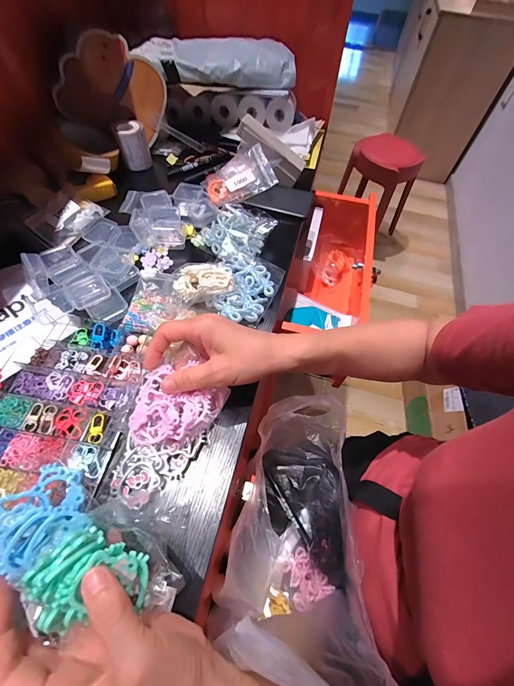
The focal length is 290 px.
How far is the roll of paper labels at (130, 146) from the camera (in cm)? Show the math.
Edge pixels: (126, 121), (142, 171)
Real span ≈ 9.7 cm
Apparent span = √((142 - 126)² + (171 - 121)²) = 52 px
Distance = focal length × real span / apparent span = 290 × 9.7 / 52 = 54.1 cm
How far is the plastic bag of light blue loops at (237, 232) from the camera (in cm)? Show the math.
Edge pixels: (207, 225), (260, 254)
Real span ≈ 9.4 cm
Apparent span = √((260 - 207)² + (254 - 225)²) = 60 px
Distance = focal length × real span / apparent span = 290 × 9.4 / 60 = 45.4 cm
